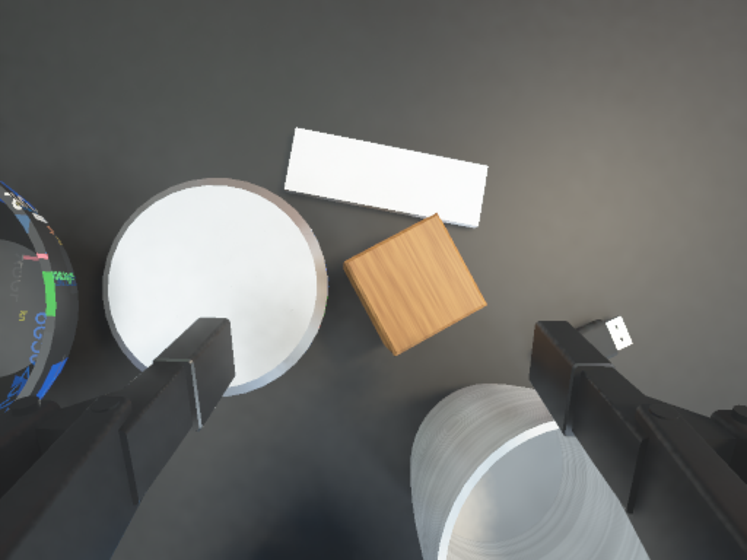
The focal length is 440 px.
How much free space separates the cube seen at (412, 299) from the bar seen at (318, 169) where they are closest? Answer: ~0.5 centimeters
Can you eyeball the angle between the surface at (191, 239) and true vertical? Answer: ~90 deg
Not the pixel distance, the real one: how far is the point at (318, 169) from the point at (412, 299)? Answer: ~7.8 centimeters
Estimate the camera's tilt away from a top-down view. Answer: ~5 deg
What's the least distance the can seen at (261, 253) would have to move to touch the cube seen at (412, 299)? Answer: ~0.7 centimeters
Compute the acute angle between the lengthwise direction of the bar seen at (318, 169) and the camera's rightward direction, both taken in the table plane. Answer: ~10 deg
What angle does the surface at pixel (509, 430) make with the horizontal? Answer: ~89 deg
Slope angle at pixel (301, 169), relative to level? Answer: ~0 deg
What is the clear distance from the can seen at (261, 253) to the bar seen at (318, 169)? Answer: ~0.7 centimeters
